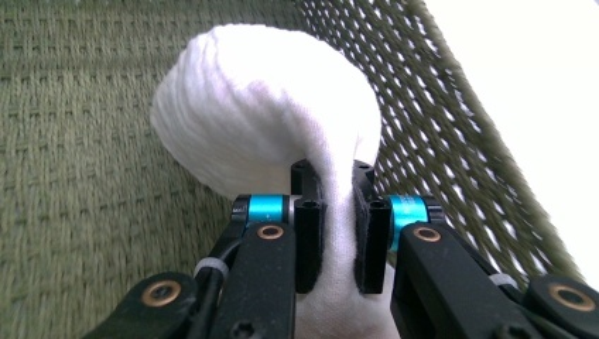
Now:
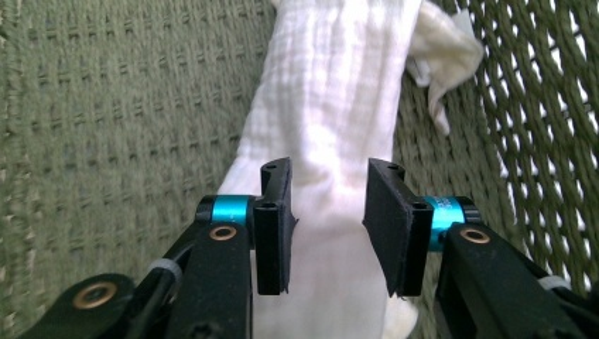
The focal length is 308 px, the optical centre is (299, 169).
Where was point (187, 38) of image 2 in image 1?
[136, 118]
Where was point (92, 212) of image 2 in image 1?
[38, 262]
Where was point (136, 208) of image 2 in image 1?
[83, 255]
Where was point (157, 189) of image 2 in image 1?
[105, 238]
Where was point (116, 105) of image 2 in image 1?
[70, 169]
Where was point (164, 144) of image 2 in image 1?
[113, 200]
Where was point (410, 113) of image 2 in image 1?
hidden
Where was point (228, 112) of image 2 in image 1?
[169, 173]
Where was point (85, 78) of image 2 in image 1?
[42, 148]
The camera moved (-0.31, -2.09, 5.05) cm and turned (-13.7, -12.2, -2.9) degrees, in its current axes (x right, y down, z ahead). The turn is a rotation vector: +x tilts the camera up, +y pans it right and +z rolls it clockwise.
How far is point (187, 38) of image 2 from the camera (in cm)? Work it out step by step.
In image 1: (136, 118)
Lens distortion: small
With the camera's turn undone = (136, 118) rotated by (13.7, 12.2, 2.9) degrees = (209, 39)
Disparity in x = 209 - 187 = 22 px
Pixels from centre = 209 - 299 = -90 px
Depth = (focal length * move right - pixels from centre * move ahead) / disparity = (308 * (-0.31) - (-90) * 5.05) / 22 = (-95.48 - (-454.5)) / 22 = 359.02 / 22 = 16.3 cm
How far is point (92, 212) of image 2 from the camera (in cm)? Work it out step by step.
In image 1: (38, 262)
Lens distortion: small
With the camera's turn undone = (38, 262) rotated by (13.7, 12.2, 2.9) degrees = (139, 169)
Disparity in x = 139 - 92 = 47 px
Pixels from centre = 139 - 299 = -160 px
Depth = (focal length * move right - pixels from centre * move ahead) / disparity = (308 * (-0.31) - (-160) * 5.05) / 47 = (-95.48 - (-808)) / 47 = 712.52 / 47 = 15.2 cm
